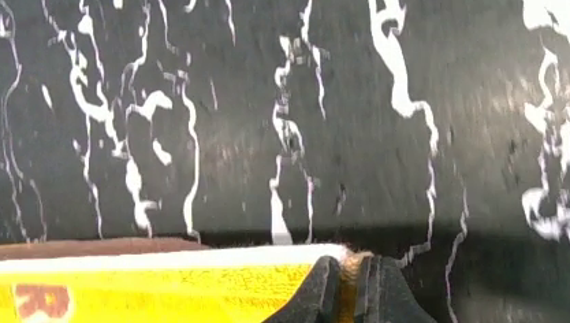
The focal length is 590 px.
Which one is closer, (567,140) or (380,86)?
(567,140)

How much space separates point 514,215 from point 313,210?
7.6 centimetres

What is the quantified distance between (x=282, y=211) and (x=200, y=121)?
0.051 metres

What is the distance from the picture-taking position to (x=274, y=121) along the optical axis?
23.5 centimetres

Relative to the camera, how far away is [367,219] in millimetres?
217

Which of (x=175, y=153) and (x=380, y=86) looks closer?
(x=380, y=86)

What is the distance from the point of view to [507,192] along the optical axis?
0.191 meters

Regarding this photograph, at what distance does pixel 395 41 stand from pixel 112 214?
0.149 m

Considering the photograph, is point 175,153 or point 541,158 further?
point 175,153

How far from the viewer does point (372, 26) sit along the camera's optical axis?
21.3cm

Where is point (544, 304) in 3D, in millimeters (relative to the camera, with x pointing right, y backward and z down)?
(87, -186, 48)

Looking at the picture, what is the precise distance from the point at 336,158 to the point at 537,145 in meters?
0.073

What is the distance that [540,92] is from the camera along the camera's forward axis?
185 millimetres

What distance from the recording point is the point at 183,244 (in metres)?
0.259

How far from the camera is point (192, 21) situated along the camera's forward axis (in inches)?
9.93

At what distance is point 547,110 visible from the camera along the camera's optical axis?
18.3cm

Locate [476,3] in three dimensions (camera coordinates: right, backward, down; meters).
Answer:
(0.064, -0.194, -0.053)

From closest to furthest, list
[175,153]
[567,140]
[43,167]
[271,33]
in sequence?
[567,140]
[271,33]
[175,153]
[43,167]

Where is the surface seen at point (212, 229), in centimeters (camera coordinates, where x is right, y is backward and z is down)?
(-2.9, -25.2, 2.8)

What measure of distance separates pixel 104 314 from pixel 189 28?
0.425 feet

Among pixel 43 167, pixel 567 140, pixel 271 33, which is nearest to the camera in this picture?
pixel 567 140

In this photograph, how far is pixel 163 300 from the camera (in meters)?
0.253

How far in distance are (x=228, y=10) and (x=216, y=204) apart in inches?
3.04
